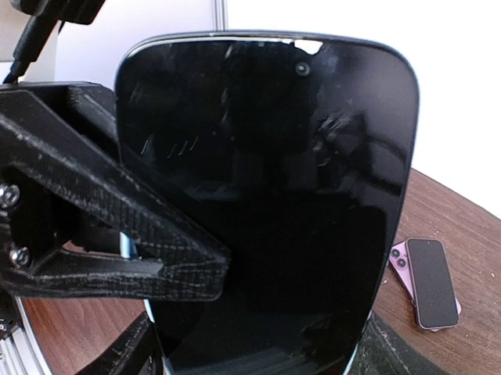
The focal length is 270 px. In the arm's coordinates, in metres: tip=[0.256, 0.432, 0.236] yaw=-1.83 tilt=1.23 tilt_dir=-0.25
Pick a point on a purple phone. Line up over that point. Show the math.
Purple phone: at (399, 258)
Going straight down, the gripper lands at: (258, 327)
Error right in the image ≈ 0.207 m
Error up in the image ≈ 0.148 m
Image right, in the arm's axes = (cos(yaw), sin(yaw)) = (cos(-1.83), sin(-1.83)) = (-0.256, -0.967)
Image up, in the arm's axes = (-sin(yaw), cos(yaw)) = (0.967, -0.256)
Move = error right × image right + error up × image up = 0.207 × (-0.256, -0.967) + 0.148 × (0.967, -0.256) = (0.090, -0.238) m
Target = tip + move = (0.256, 0.432) + (0.090, -0.238) = (0.346, 0.194) m
Length of the move = √(0.090² + (-0.238)²) = 0.254 m
Lined up before the move (within 0.02 m)? 0.254 ≥ 0.02, so no
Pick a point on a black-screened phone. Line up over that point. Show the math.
Black-screened phone: at (432, 283)
Going straight down, the gripper lands at: (258, 327)
Error right in the image ≈ 0.245 m
Error up in the image ≈ 0.096 m
Image right, in the arm's axes = (cos(yaw), sin(yaw)) = (cos(-1.83), sin(-1.83)) = (-0.256, -0.967)
Image up, in the arm's axes = (-sin(yaw), cos(yaw)) = (0.967, -0.256)
Move = error right × image right + error up × image up = 0.245 × (-0.256, -0.967) + 0.096 × (0.967, -0.256) = (0.030, -0.261) m
Target = tip + move = (0.256, 0.432) + (0.030, -0.261) = (0.286, 0.171) m
Length of the move = √(0.030² + (-0.261)²) = 0.263 m
Lined up before the move (within 0.02 m)? 0.263 ≥ 0.02, so no
